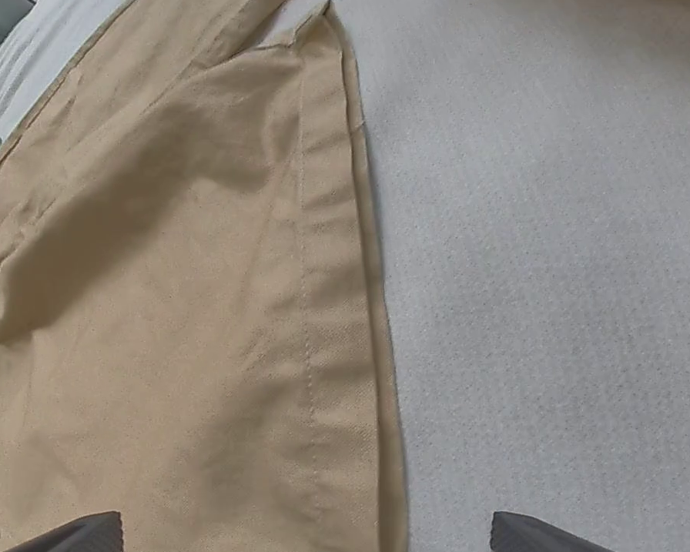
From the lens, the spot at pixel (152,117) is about 17.7cm away.
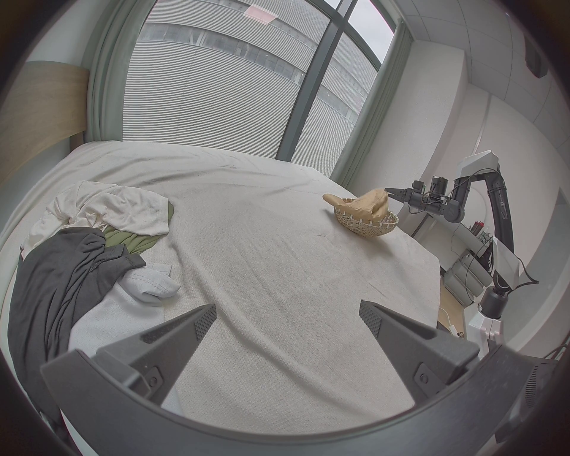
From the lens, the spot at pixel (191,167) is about 53.6cm away.
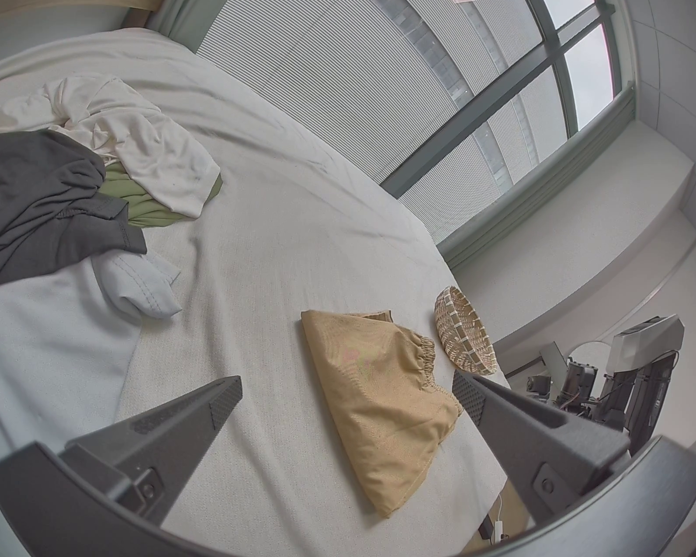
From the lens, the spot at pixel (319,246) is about 41.1cm away.
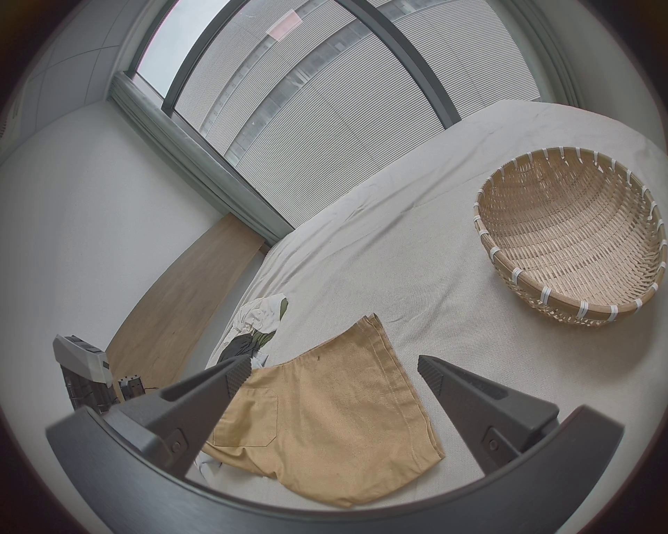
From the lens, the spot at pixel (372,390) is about 21.5cm away.
